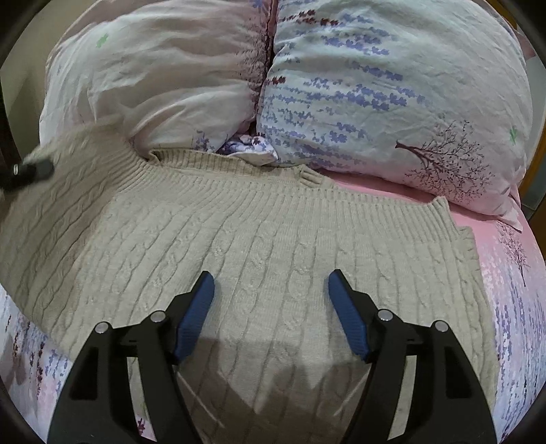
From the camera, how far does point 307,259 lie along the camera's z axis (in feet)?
0.418

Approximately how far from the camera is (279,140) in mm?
205

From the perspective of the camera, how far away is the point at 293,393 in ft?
0.235

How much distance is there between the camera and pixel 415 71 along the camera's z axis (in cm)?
11.7

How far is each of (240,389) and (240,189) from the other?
160 mm

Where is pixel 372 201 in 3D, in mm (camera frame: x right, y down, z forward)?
(91, -19, 176)

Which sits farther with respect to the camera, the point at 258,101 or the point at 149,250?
the point at 258,101

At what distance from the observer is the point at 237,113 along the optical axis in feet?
0.697

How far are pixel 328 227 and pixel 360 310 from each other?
0.081 meters

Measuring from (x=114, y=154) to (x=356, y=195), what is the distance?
259 millimetres

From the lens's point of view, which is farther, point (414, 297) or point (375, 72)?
point (375, 72)

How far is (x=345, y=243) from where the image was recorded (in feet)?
0.447

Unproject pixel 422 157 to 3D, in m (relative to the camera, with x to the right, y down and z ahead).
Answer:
(0.148, -0.065, 0.161)

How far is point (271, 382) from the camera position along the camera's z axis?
76mm

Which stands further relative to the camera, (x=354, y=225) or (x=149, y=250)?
(x=354, y=225)

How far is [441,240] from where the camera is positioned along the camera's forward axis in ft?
0.428

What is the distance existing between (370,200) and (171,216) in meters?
0.172
